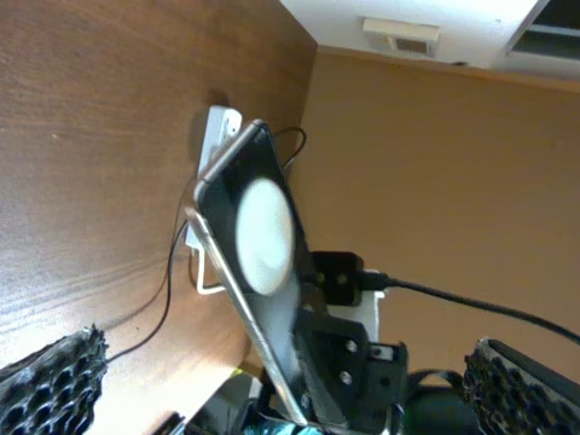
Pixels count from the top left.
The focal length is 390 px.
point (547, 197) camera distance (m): 0.767
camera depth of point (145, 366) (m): 0.572
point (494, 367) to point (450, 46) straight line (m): 0.723
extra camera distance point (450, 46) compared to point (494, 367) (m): 0.596
